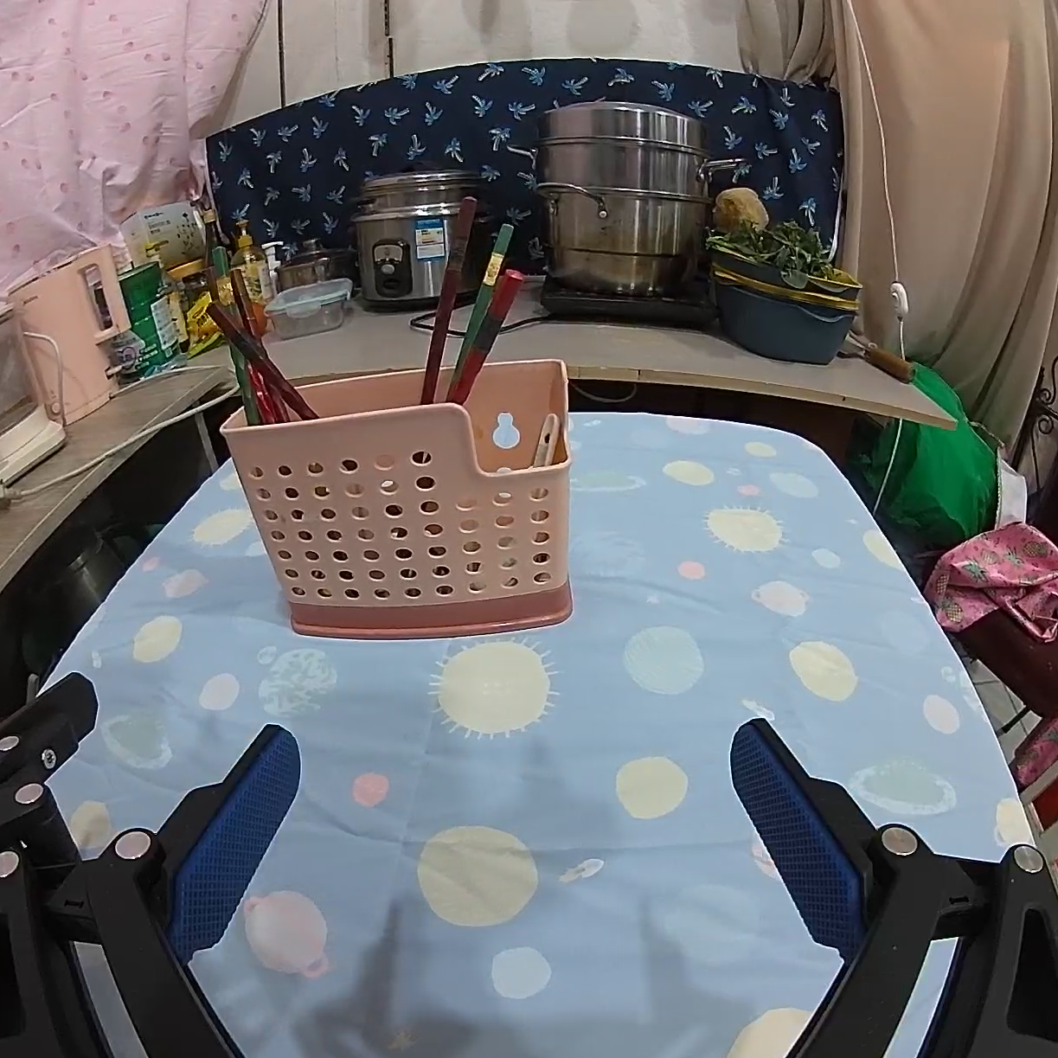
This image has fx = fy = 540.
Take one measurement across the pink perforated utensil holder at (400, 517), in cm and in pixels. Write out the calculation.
True size: about 16.0 cm
Edges: (391, 373), (415, 637)
Size in the image = sqrt((415 - 391)^2 + (637 - 373)^2) = 265 px
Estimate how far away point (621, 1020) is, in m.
0.160
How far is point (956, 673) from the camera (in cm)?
27.2
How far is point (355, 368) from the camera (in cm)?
63.8
